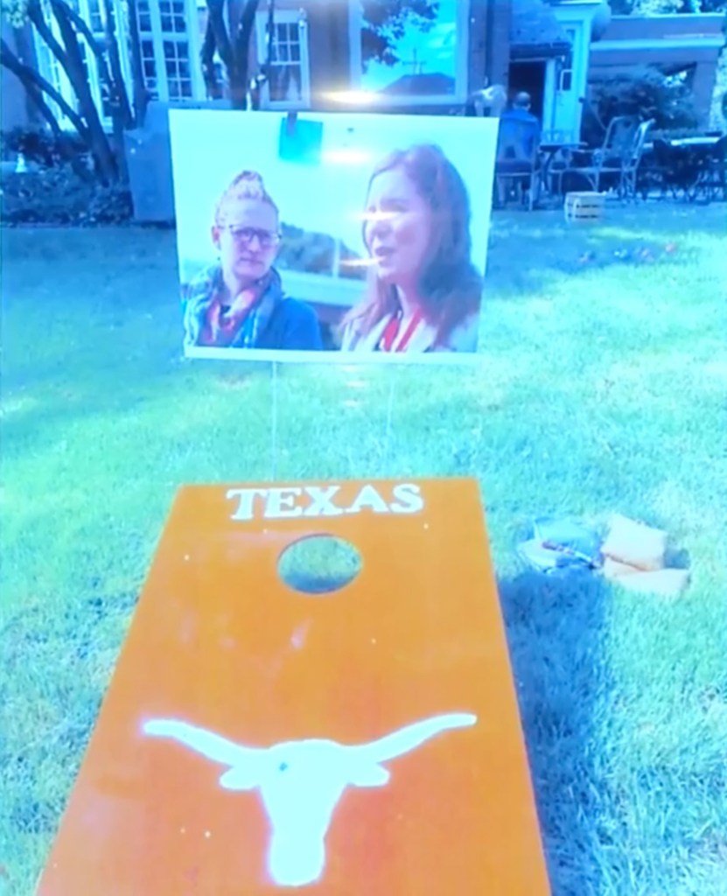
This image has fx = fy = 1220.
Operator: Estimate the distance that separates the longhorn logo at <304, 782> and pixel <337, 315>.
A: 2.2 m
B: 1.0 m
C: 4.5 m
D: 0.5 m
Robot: B
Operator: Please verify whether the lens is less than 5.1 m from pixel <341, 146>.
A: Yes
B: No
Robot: A
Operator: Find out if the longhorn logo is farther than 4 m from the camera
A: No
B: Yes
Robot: A
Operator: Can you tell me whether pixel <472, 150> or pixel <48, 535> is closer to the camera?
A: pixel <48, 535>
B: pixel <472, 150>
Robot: B
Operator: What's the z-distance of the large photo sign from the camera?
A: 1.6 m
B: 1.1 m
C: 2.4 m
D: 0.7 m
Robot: C
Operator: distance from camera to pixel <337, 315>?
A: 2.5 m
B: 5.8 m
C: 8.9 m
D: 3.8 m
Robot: A
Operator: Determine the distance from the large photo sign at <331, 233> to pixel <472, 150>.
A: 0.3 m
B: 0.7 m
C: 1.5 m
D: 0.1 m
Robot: A
